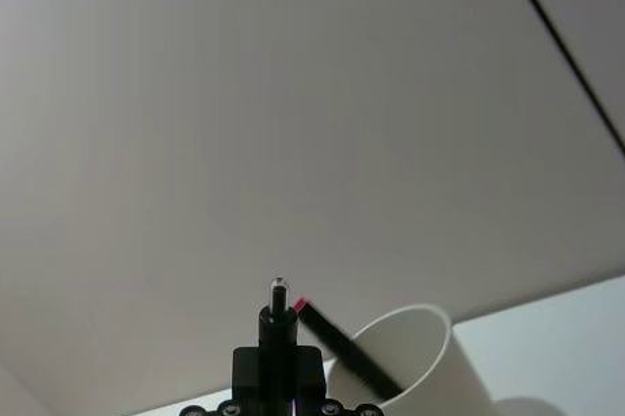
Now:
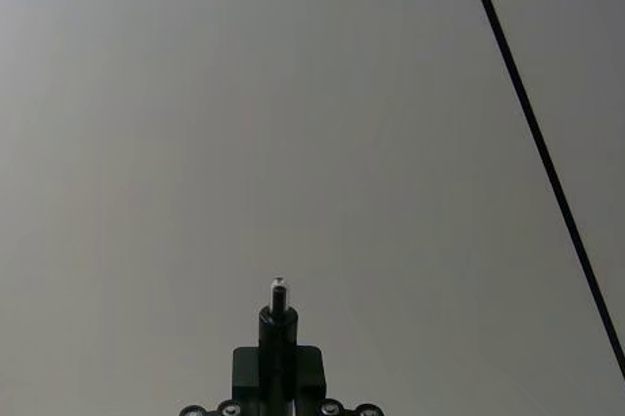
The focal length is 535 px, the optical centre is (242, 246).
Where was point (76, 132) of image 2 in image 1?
[90, 54]
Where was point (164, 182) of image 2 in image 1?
[178, 75]
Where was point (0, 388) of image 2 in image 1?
[81, 312]
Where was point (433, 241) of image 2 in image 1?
[420, 55]
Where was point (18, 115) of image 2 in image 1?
[34, 56]
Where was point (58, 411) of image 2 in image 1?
[137, 316]
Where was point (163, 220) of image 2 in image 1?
[186, 111]
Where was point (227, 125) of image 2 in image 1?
[220, 5]
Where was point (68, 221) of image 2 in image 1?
[103, 139]
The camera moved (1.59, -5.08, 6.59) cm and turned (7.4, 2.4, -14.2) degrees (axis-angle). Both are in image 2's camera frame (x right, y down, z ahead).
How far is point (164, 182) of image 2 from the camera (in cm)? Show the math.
In image 1: (178, 75)
Lens distortion: small
Without the rotation = (178, 75) rotated by (-7.4, -2.4, 14.2) degrees = (192, 135)
Shift in y = 135 - 182 = -47 px
Pixels from centre = 135 - 246 = -111 px
Depth = (focal length · move down - pixels from centre · move ahead) / shift = (535 · (-5.08) - (-111) · 6.59) / (-47) = (-2717.8 - (-731.49)) / (-47) = -1986.31 / (-47) = 42.3 cm
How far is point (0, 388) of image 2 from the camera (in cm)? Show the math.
In image 1: (81, 312)
Lens distortion: small
Without the rotation = (81, 312) rotated by (-7.4, -2.4, 14.2) degrees = (33, 338)
Shift in y = 338 - 388 = -50 px
Pixels from centre = 338 - 246 = 92 px
Depth = (focal length · move down - pixels from centre · move ahead) / shift = (535 · (-5.08) - 92 · 6.59) / (-50) = (-2717.8 - 606.28) / (-50) = -3324.08 / (-50) = 66.5 cm
